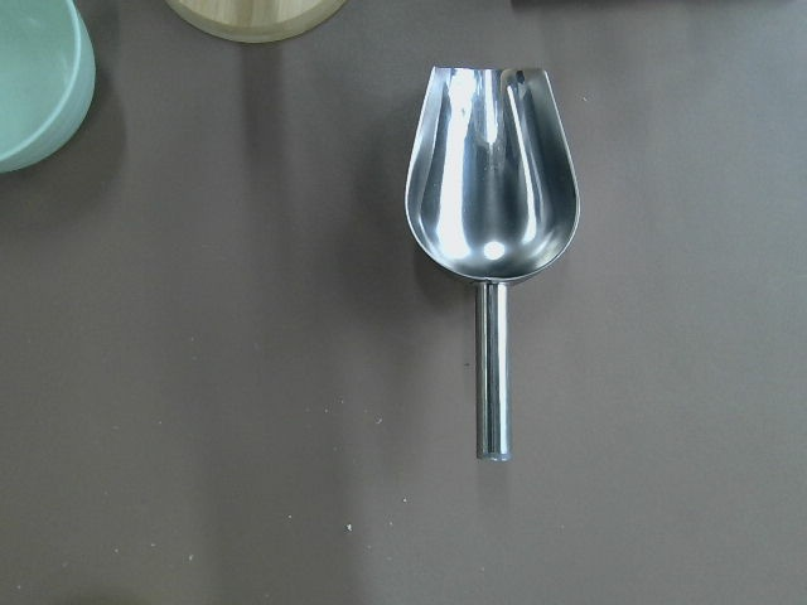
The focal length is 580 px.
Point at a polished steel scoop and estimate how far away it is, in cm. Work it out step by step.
Pixel: (494, 227)
Opposite edges: (485, 457), (495, 69)
Span in pixels = √((495 - 485)² + (457 - 69)²) = 388 px
Physical span ≈ 23.4 cm
Depth = focal length × physical span / span in pixels = 580 × 23.4 / 388 = 35.0 cm
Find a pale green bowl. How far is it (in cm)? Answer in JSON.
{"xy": [51, 88], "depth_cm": 36.7}
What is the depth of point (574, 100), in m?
0.37
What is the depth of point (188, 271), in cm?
36.6
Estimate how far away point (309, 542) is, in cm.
35.2
